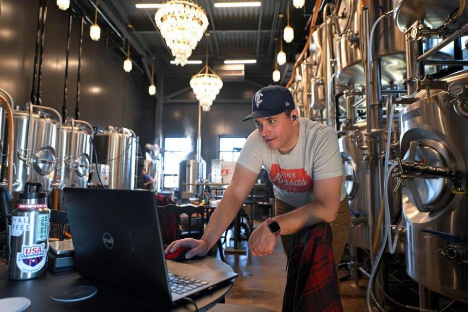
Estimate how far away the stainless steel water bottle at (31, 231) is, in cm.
91.1
